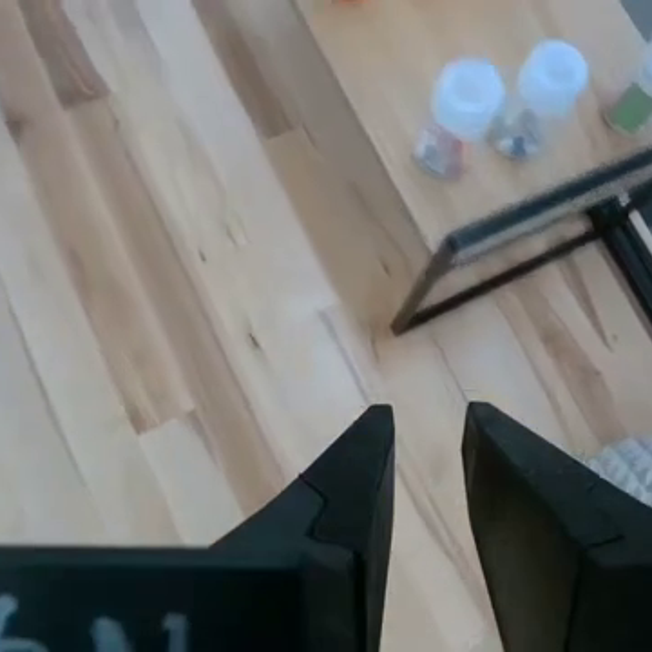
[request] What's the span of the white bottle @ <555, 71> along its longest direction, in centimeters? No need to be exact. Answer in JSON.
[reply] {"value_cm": 7}
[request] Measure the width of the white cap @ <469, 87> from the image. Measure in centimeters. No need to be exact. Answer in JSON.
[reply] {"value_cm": 3}
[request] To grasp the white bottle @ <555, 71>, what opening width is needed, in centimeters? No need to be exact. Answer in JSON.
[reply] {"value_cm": 3}
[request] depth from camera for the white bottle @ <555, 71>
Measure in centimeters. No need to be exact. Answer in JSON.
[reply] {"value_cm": 29}
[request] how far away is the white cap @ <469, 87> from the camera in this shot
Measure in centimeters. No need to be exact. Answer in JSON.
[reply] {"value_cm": 28}
